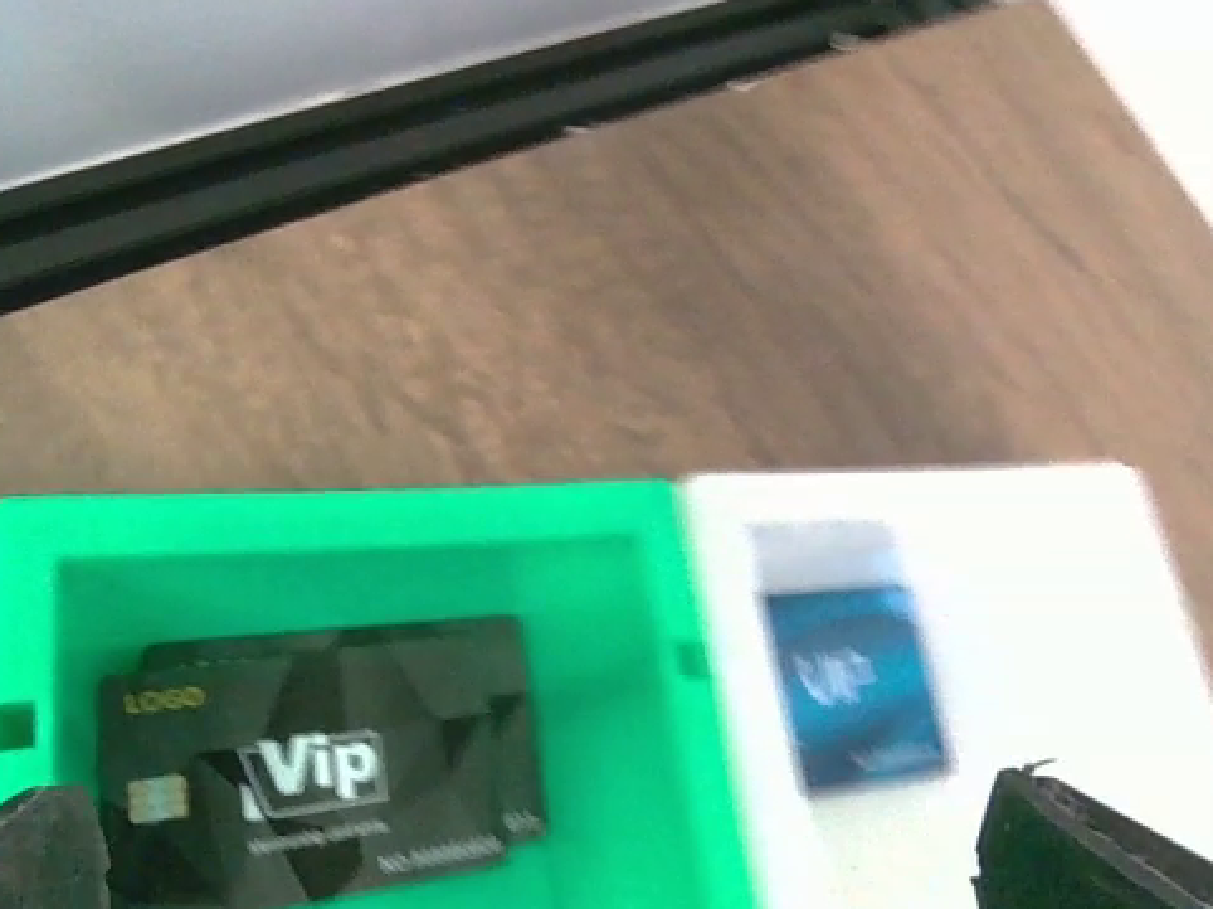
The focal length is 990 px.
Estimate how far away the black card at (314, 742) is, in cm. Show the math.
Actual size: about 5.7 cm
Endpoints: (303, 636), (331, 896)
Size in pixels = sqrt((331 - 303)^2 + (896 - 636)^2) = 262 px
Distance = focal length * actual size / size in pixels = 990 * 5.7 / 262 = 21.5 cm
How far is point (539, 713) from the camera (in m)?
0.239
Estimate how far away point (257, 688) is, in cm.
22.1
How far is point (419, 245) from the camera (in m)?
0.285
